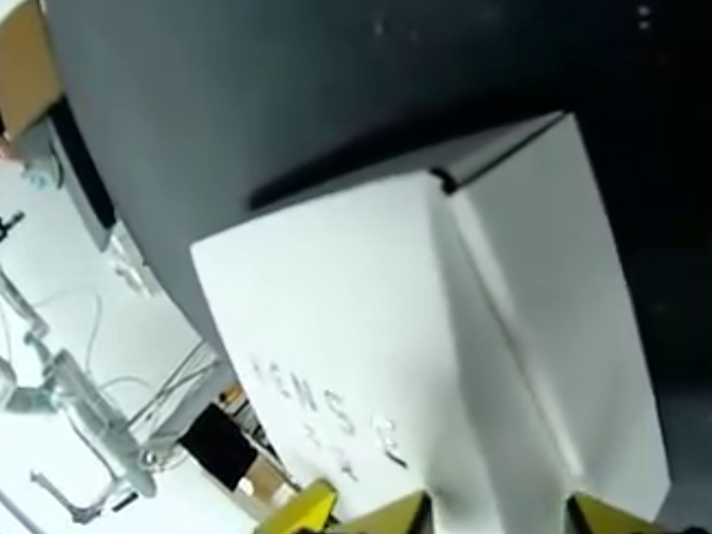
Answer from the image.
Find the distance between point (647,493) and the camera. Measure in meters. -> 0.114
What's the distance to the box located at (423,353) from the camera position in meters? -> 0.091
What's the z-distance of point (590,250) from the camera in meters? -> 0.090
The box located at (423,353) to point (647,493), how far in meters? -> 0.100
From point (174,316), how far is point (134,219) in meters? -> 2.824
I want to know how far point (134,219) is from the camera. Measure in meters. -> 0.598
